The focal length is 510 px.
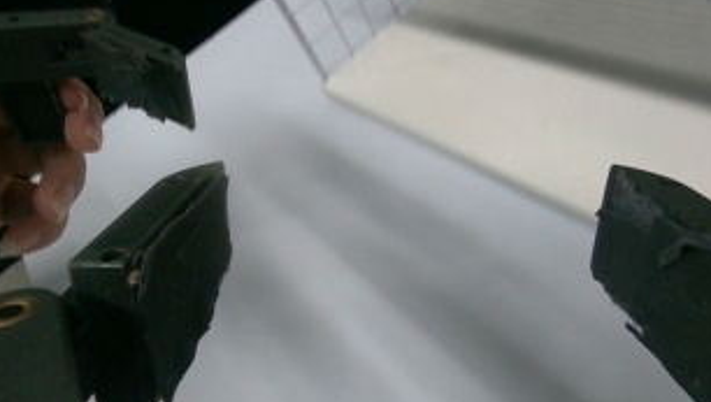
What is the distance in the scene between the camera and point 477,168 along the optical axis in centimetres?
27.3

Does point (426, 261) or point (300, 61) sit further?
point (300, 61)

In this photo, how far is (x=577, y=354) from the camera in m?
0.202

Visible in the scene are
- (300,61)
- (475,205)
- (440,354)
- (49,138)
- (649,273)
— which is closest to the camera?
(649,273)

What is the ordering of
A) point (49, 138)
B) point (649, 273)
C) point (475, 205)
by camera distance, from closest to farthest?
point (649, 273) < point (49, 138) < point (475, 205)

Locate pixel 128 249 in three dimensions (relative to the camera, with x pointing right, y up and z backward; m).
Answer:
(-0.030, -0.006, -0.068)

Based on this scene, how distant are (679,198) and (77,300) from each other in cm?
9.0

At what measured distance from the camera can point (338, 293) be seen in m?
0.267

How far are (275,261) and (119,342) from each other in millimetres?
232

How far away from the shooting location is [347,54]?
1.310 feet

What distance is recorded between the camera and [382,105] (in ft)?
1.068

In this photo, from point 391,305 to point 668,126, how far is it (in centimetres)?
15.5

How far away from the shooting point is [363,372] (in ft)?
0.770

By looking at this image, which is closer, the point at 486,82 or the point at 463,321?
the point at 463,321

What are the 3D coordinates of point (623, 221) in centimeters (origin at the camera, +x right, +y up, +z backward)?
(4.7, -0.4, -8.8)

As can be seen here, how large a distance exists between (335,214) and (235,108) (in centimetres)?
17.4

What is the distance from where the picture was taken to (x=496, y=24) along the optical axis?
12.90 inches

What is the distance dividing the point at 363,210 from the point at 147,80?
0.163 m

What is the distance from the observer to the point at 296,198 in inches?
12.79

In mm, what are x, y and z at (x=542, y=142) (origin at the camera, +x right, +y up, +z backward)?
(96, 30, -256)

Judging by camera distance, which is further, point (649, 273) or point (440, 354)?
point (440, 354)

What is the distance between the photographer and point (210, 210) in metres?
0.086

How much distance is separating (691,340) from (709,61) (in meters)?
0.229
